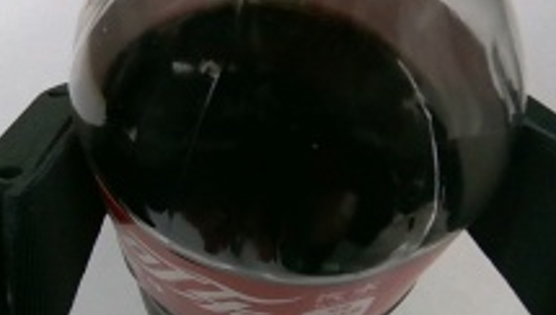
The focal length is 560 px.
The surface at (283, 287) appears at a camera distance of 8 cm.
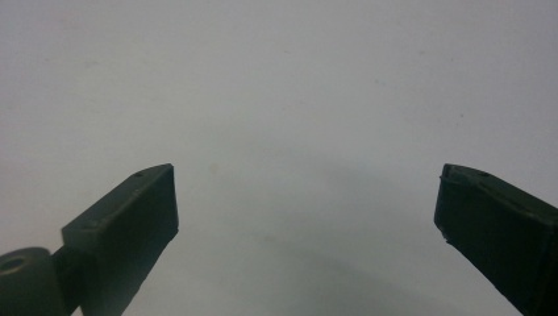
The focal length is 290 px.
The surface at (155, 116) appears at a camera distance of 21 cm.
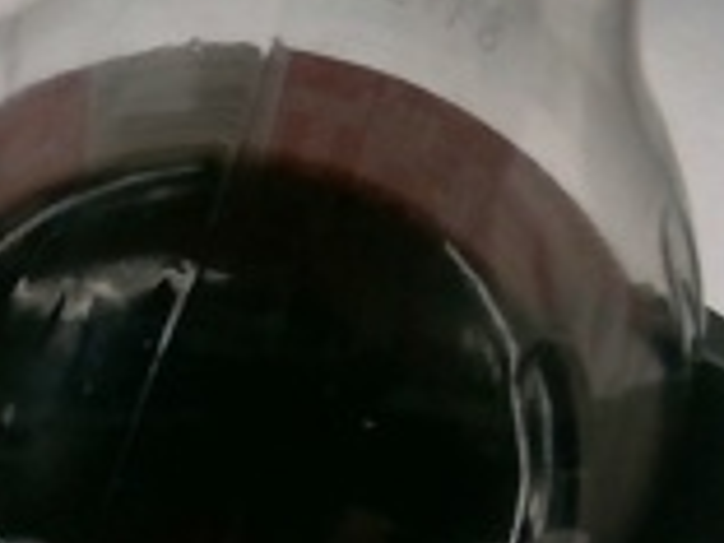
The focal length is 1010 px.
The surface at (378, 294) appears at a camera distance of 7 cm.
